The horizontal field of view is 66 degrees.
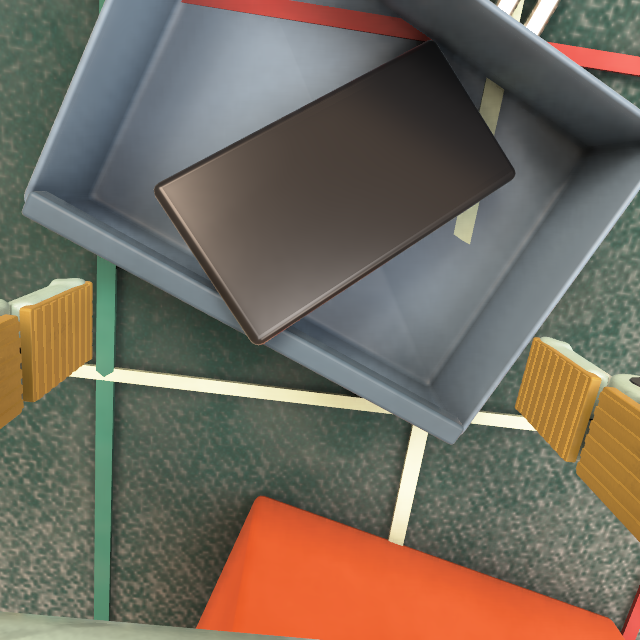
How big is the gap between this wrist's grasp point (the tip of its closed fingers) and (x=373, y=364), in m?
0.07

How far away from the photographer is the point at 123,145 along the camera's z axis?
248 mm

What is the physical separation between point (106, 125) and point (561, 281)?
222 millimetres

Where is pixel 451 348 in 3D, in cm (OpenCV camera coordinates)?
(7.6, 1.6, 28.2)

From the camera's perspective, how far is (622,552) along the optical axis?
1.090 feet

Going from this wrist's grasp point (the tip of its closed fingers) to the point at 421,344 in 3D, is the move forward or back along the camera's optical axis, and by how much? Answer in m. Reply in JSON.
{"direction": "forward", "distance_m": 0.081}

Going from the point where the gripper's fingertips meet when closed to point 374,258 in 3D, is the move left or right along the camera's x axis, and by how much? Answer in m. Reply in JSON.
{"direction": "right", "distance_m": 0.027}

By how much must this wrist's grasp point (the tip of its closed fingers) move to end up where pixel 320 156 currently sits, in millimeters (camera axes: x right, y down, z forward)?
(3, -82, 12)

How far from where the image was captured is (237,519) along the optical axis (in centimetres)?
31.9

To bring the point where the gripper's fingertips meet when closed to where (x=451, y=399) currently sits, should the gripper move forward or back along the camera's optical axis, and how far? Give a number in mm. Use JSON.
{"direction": "forward", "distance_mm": 55}

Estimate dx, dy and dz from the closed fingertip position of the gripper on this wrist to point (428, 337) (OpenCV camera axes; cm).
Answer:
(6.5, -0.1, 8.0)

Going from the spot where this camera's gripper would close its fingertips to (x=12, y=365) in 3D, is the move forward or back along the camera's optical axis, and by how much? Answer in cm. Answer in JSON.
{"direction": "back", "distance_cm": 5.7}

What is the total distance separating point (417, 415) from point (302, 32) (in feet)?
0.63

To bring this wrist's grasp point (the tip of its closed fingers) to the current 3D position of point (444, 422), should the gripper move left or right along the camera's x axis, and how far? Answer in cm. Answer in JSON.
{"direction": "right", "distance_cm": 6.0}

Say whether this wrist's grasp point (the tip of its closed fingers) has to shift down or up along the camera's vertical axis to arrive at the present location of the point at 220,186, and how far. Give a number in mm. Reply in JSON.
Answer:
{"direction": "up", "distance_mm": 66}

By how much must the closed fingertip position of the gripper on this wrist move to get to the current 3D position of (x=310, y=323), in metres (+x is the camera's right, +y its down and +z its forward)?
(-0.003, -0.009, 0.072)

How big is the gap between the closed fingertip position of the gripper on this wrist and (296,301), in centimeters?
2.0

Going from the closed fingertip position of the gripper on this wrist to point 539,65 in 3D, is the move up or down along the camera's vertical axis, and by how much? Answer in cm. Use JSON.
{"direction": "up", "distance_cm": 11.7}

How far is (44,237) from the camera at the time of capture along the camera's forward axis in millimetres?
266

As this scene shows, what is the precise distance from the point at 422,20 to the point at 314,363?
0.543 ft
